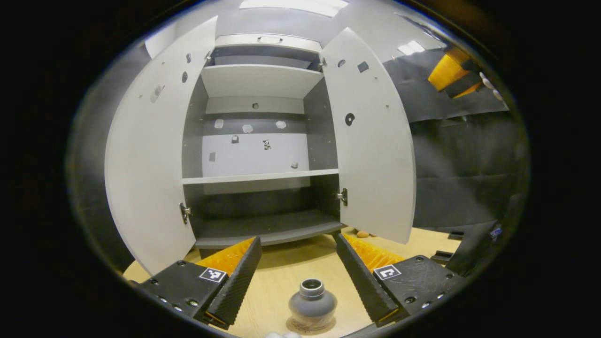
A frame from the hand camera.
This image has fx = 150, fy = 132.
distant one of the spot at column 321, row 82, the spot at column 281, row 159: spot at column 281, row 159
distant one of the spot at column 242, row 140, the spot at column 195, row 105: spot at column 242, row 140
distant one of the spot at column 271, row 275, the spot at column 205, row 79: spot at column 205, row 79
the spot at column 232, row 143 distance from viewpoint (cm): 59
